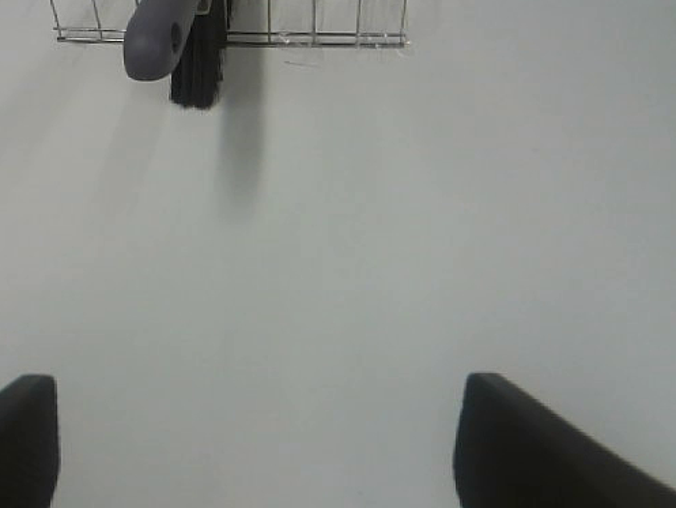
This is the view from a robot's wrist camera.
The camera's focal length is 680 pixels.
I'm trying to aim at the brush handle — tell me the sideways and up/down shift. No need to be exact.
Left 4 centimeters / up 5 centimeters
How far does the hand have to reach forward to get level with the brush handle? No need to be exact.
24 centimeters
